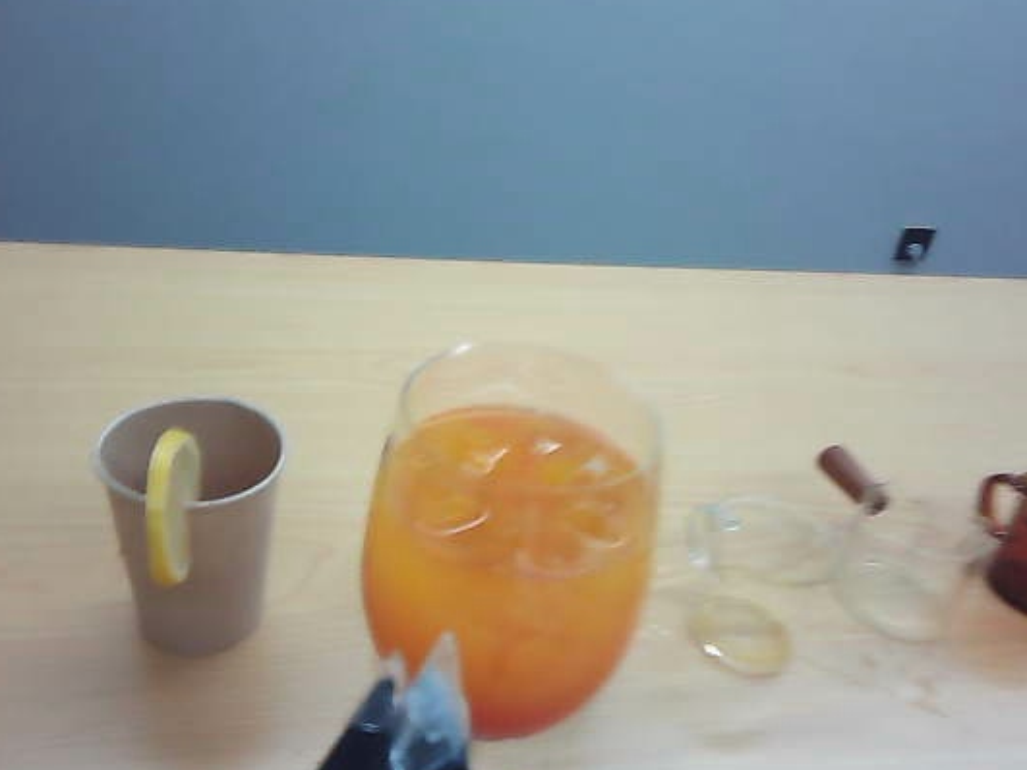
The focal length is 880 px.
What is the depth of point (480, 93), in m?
1.836
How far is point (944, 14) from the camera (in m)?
1.980
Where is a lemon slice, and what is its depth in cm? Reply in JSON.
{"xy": [173, 478], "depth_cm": 31.2}
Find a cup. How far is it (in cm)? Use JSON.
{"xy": [204, 614], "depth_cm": 36.5}
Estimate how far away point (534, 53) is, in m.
1.817
